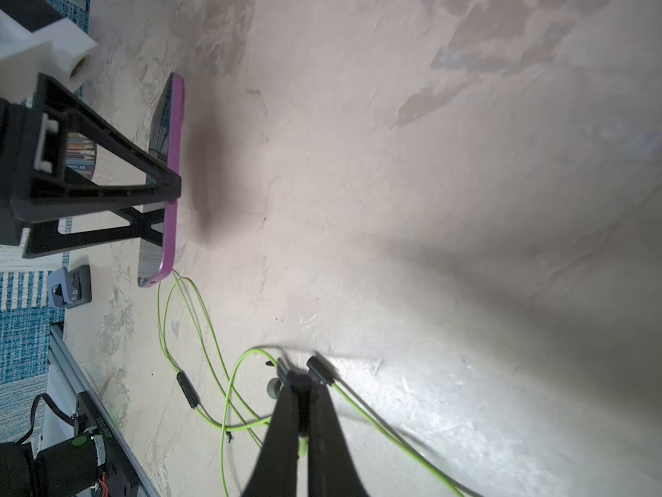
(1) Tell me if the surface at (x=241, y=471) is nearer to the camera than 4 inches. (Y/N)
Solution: N.
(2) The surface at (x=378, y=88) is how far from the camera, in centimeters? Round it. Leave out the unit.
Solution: 16
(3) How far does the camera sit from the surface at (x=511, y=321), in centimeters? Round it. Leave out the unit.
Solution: 13
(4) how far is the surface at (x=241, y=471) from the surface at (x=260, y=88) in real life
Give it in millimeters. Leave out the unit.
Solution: 285
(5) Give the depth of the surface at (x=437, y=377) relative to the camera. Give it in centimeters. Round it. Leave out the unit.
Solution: 15
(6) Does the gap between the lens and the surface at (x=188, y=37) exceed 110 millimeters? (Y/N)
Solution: Y.
